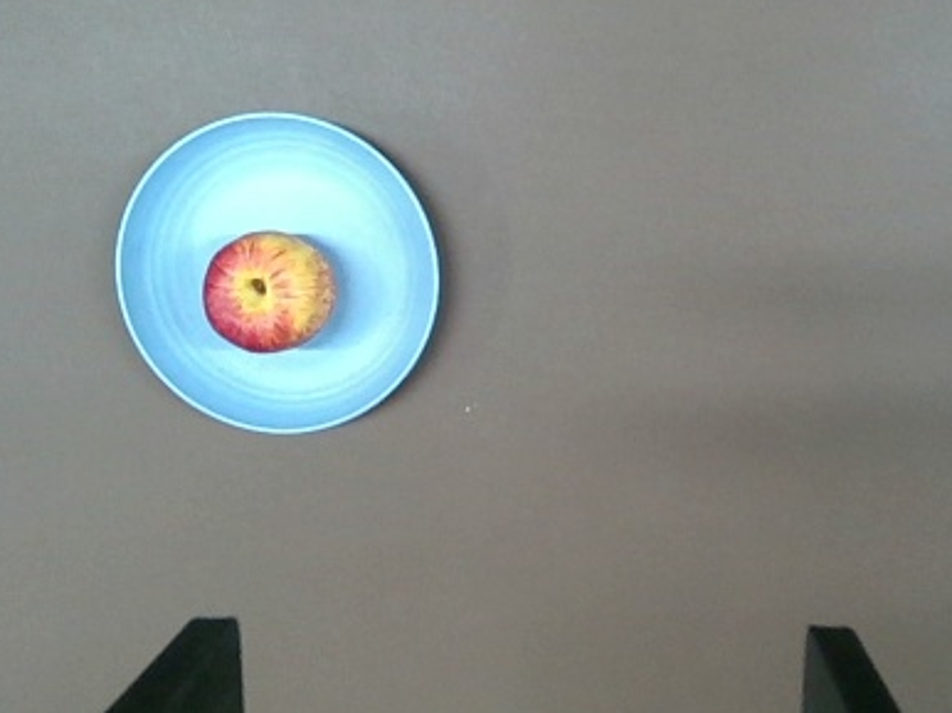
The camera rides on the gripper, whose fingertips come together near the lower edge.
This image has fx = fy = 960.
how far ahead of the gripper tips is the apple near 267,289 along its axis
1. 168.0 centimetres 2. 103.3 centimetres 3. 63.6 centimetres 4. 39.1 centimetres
4
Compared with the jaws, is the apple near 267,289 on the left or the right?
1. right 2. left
2
